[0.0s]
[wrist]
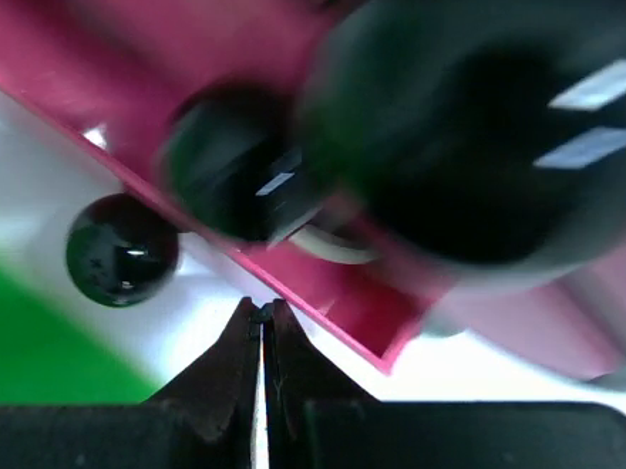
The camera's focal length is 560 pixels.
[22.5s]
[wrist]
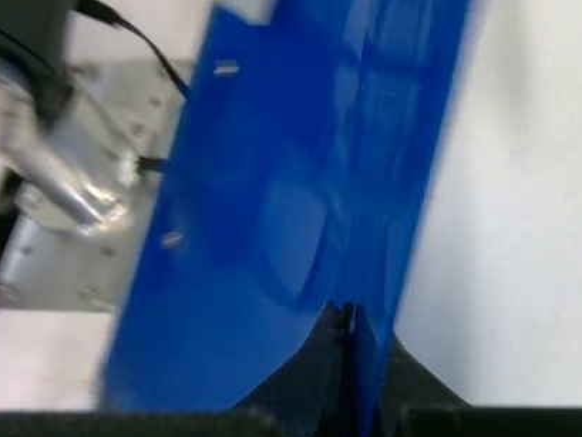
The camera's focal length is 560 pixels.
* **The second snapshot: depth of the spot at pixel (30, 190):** 38.6 centimetres
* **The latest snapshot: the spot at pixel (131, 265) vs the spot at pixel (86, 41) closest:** The spot at pixel (131, 265)
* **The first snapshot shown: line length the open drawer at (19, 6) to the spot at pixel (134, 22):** 6.0 centimetres
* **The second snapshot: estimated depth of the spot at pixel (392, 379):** 9.1 centimetres
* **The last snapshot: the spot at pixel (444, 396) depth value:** 8.6 centimetres
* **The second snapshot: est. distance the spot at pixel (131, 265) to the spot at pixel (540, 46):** 30.5 centimetres
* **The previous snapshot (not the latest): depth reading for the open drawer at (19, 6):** 14.7 centimetres
